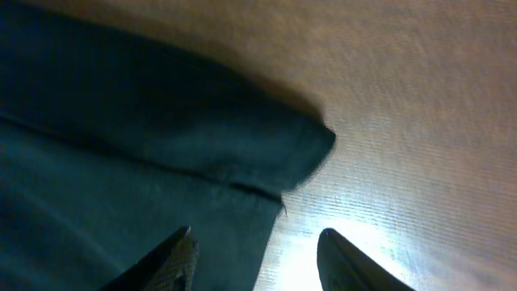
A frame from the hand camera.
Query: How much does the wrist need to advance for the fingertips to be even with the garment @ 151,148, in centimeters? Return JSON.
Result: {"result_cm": 8.1}
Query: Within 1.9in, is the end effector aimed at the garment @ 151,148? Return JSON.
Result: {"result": false}
